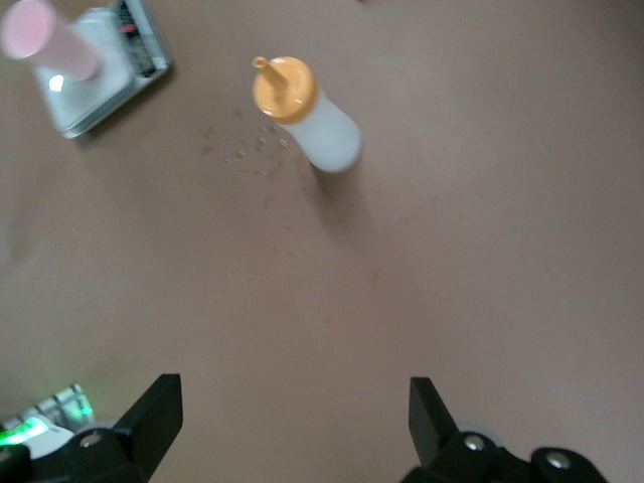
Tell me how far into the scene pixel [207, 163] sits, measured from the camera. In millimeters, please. 535 mm.
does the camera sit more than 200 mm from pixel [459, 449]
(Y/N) N.
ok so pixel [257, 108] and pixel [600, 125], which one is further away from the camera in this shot Pixel [257, 108].
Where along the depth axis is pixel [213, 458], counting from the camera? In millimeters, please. 502 mm.
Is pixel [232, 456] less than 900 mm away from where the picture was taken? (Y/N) Y.
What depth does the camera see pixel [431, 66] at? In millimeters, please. 453 mm.
